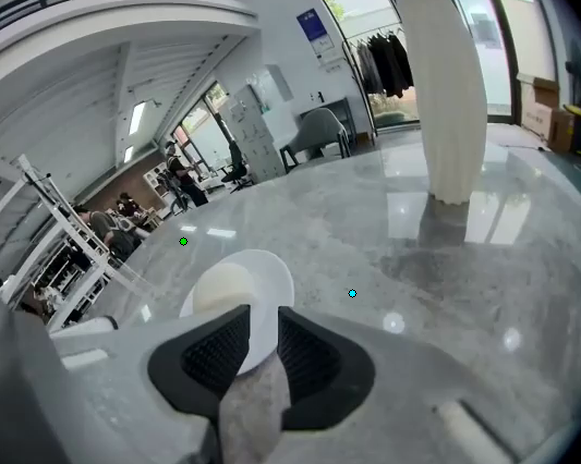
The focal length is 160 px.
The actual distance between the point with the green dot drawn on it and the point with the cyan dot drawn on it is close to 41 centimeters.
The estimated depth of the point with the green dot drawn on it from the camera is 38 centimeters.
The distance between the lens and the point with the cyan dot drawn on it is 14 centimeters.
